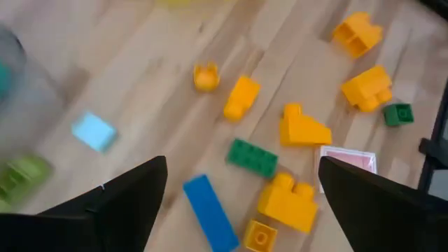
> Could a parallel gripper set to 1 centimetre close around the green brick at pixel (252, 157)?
No
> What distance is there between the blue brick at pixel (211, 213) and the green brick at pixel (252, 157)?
The distance is about 8.6 centimetres.
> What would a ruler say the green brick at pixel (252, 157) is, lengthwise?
Maybe 6.6 centimetres.
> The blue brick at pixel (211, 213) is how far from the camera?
27.8 centimetres from the camera.
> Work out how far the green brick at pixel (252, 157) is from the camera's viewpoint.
I'd estimate 29.4 centimetres.
